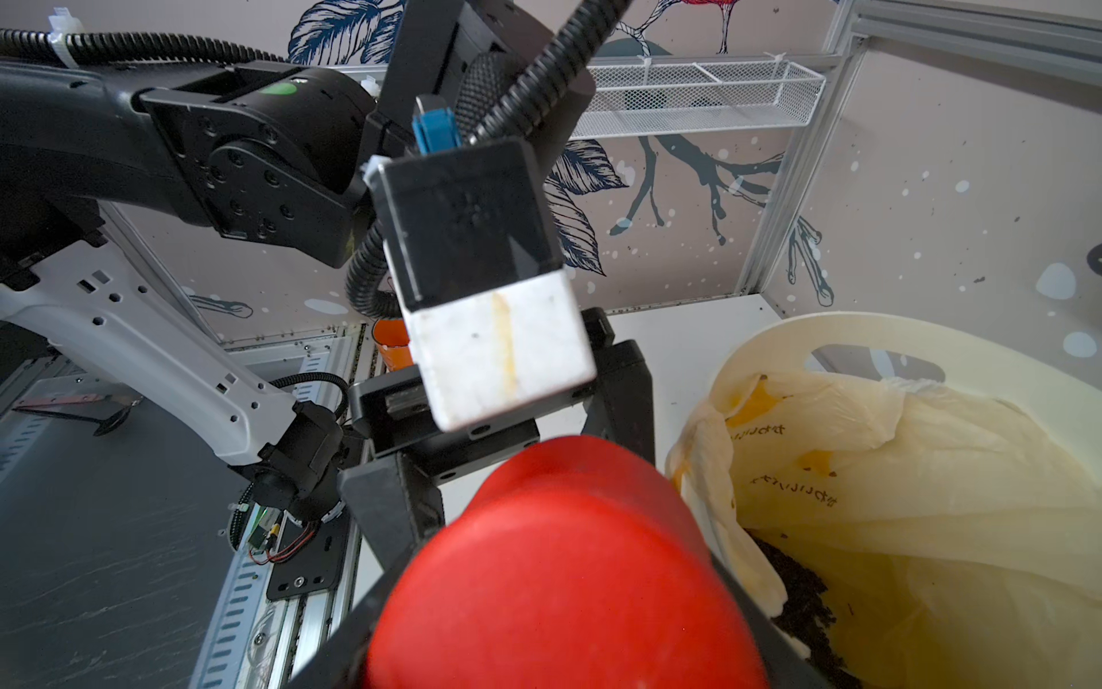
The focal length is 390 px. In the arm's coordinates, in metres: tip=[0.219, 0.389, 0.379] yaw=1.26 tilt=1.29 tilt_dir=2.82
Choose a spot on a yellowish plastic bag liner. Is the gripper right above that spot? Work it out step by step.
Yellowish plastic bag liner: pixel (953, 478)
Going straight down, the gripper lands at: (555, 561)
Offset right in the picture ≈ 0.293 m
Offset up in the picture ≈ 0.108 m
Picture right, in the arm's axes = (cos(yaw), sin(yaw)) = (cos(1.26), sin(1.26)) = (0.306, 0.952)
Picture up, in the arm's axes = (-sin(yaw), cos(yaw)) = (-0.952, 0.306)
Move = offset right × picture right + offset up × picture up = 0.293 × (0.306, 0.952) + 0.108 × (-0.952, 0.306) = (-0.013, 0.312) m
New position = tip + move = (0.219, 0.389) + (-0.013, 0.312) = (0.206, 0.701) m
Distance to move = √((-0.013)² + 0.312²) = 0.312 m
Lined up (within 0.02 m)? 0.312 ≥ 0.02, so no
